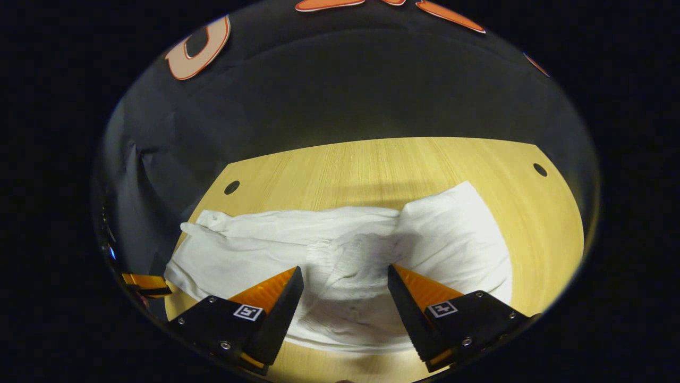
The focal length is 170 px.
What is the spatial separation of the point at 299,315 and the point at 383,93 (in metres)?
0.42

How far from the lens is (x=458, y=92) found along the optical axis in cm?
21.8

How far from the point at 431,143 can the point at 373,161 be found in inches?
6.17

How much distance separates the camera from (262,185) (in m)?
0.39

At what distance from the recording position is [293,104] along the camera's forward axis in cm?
29.8

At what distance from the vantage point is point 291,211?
0.970 feet

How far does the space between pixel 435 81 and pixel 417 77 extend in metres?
0.04

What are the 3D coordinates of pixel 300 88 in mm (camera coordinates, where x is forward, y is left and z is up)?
(261, 79, 234)

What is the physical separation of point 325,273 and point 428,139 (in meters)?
0.39

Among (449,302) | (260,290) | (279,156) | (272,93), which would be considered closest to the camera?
(449,302)

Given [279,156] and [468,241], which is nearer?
[468,241]

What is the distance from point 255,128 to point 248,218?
25.3cm

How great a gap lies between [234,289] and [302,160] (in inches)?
14.04

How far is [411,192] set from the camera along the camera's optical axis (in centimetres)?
27.7

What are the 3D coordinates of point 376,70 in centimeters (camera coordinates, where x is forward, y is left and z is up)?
(21.7, -6.3, 25.0)

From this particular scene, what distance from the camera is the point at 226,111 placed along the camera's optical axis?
0.29 meters

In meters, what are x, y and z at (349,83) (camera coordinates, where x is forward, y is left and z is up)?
(0.250, -0.016, 0.233)

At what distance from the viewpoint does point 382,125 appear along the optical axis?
1.148ft

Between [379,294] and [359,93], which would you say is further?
[359,93]

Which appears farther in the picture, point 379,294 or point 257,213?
point 257,213

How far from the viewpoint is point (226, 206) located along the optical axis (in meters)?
0.38

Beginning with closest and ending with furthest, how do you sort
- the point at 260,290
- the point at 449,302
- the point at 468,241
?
1. the point at 449,302
2. the point at 260,290
3. the point at 468,241

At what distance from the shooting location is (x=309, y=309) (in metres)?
0.16
